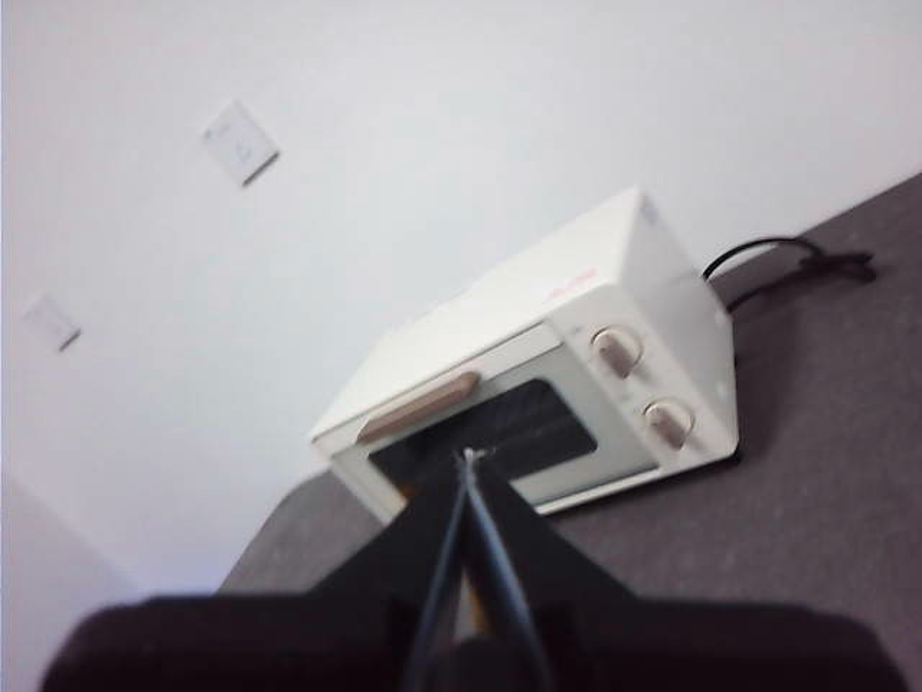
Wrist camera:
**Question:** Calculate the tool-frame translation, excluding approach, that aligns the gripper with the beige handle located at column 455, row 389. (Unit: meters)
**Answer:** Left by 0.013 meters, down by 0.151 meters

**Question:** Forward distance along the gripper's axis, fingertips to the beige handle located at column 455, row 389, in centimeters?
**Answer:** 35.8 centimeters

